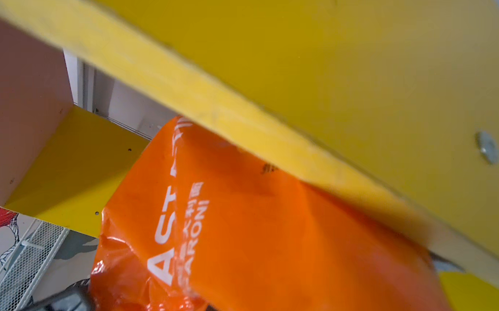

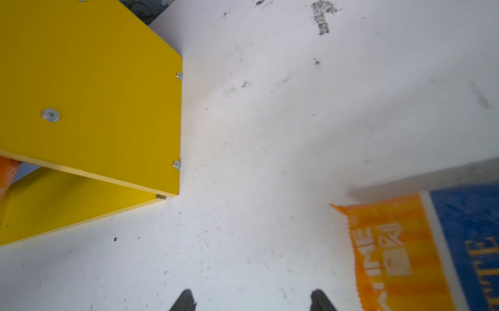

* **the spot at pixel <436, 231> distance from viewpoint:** 12.8 centimetres
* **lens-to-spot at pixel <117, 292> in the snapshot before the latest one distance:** 13.2 centimetres
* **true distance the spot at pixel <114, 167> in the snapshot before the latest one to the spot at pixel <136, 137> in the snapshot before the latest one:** 7.0 centimetres
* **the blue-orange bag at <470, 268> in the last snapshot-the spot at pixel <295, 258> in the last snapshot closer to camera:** the blue-orange bag at <470, 268> in the last snapshot
